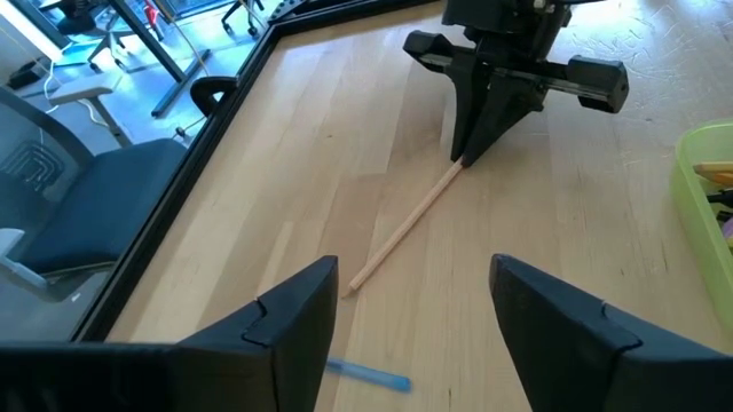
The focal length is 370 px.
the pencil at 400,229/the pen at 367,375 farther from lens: pencil
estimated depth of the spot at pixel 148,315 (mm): 342
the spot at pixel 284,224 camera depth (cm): 36
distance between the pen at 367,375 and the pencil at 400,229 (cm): 12
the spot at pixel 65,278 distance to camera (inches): 45
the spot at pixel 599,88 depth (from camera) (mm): 254
